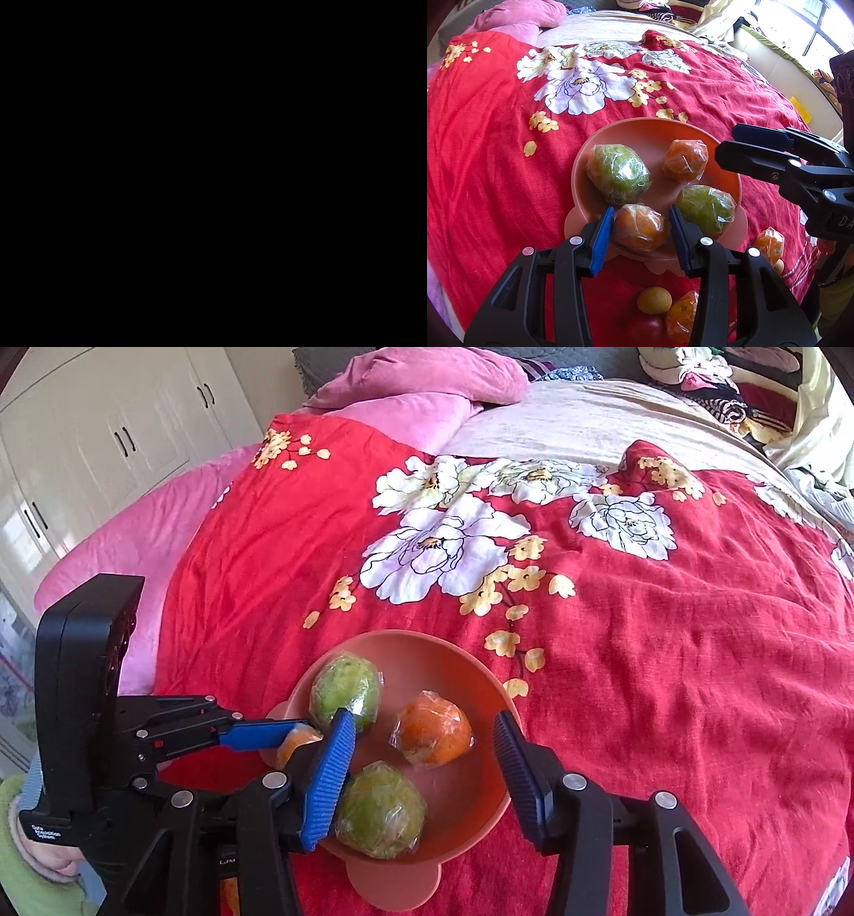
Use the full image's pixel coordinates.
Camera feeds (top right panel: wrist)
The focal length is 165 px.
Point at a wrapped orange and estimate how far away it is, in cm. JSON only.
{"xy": [640, 227], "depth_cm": 9.6}
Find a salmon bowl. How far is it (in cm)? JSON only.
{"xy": [640, 134], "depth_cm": 16.3}
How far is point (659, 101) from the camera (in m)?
0.201
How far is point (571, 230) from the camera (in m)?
0.110
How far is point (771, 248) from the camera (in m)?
0.107
